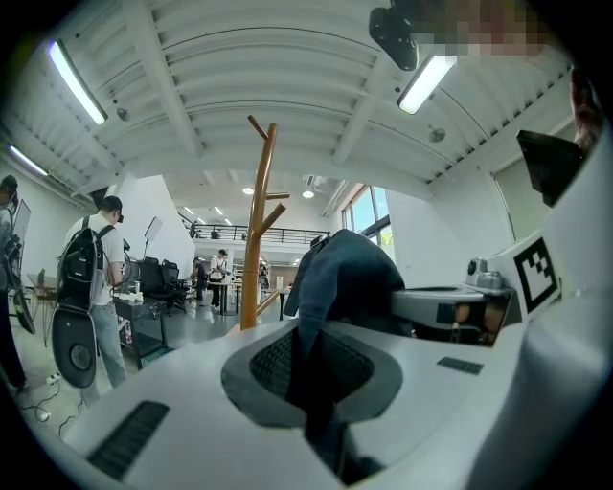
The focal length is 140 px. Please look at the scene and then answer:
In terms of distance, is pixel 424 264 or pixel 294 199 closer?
pixel 424 264

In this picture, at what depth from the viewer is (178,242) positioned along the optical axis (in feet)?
11.83

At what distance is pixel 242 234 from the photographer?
647.4 cm

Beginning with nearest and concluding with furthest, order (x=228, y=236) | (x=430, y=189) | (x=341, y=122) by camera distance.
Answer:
1. (x=341, y=122)
2. (x=430, y=189)
3. (x=228, y=236)

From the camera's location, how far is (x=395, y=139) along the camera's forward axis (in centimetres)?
140.0

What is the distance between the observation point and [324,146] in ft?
5.46

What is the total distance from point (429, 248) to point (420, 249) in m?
0.23

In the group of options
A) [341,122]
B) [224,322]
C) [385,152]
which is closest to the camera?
[341,122]

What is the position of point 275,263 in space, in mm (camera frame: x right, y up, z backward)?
(-1385, -805, -6500)

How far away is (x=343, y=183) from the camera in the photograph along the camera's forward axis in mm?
4796

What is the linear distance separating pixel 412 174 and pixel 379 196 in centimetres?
236.0

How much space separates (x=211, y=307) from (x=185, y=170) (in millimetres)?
3528

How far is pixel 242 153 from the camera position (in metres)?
1.61

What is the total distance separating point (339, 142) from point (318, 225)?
5019 mm

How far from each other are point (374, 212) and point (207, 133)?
4.68m

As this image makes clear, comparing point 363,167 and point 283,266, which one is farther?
point 283,266

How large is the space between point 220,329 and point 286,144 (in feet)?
10.12

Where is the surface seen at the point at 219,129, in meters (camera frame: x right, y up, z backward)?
(-1.039, 1.416, -1.314)

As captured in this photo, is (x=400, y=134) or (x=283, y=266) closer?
(x=400, y=134)

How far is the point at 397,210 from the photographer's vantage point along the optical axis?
3020mm

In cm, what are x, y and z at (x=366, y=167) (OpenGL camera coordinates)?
(87.9, 113.7, -185.7)

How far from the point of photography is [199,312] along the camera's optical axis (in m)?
2.85

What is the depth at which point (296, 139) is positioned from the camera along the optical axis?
155.6cm
